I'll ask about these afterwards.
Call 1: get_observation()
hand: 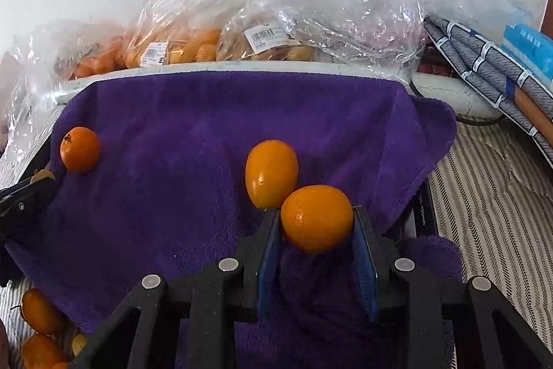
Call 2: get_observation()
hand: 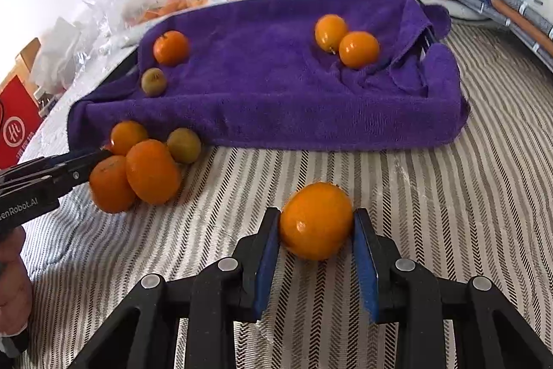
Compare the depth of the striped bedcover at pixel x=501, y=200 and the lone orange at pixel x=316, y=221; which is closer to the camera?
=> The lone orange
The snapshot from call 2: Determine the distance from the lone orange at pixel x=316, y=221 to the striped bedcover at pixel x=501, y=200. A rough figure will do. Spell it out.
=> Four inches
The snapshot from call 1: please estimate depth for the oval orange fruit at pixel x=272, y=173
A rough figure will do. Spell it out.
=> Five inches
